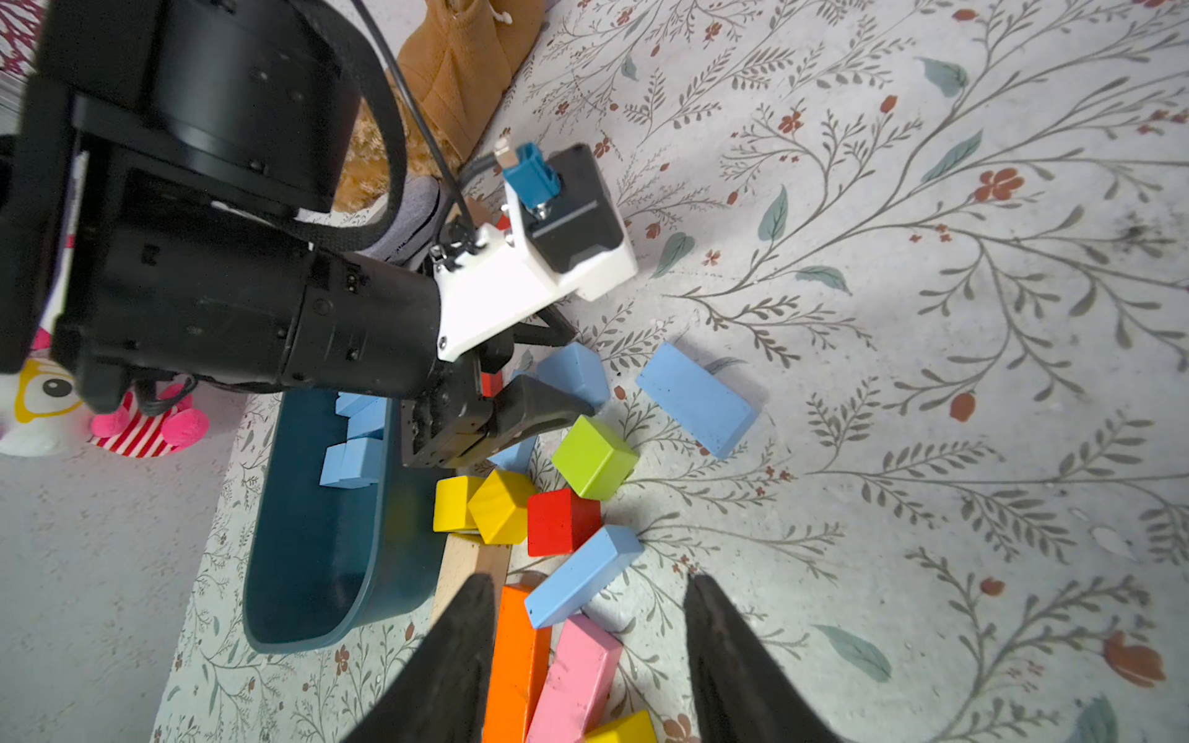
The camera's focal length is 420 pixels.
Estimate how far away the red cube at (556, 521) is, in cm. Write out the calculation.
Physical size ≈ 4.0 cm
Edge pixels: (528, 524), (600, 517)
Size in the image = √((600 - 528)² + (524 - 517)²) = 72 px
Distance = focal length · physical size / size in the image = 420 · 4.0 / 72 = 23.3 cm
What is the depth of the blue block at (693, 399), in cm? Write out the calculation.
Physical size ≈ 6.1 cm
Edge pixels: (646, 364), (741, 436)
Size in the image = √((741 - 646)² + (436 - 364)²) = 119 px
Distance = focal length · physical size / size in the image = 420 · 6.1 / 119 = 21.5 cm
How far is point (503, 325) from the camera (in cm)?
18.3
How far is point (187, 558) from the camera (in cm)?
56.9
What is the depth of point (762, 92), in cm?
26.4
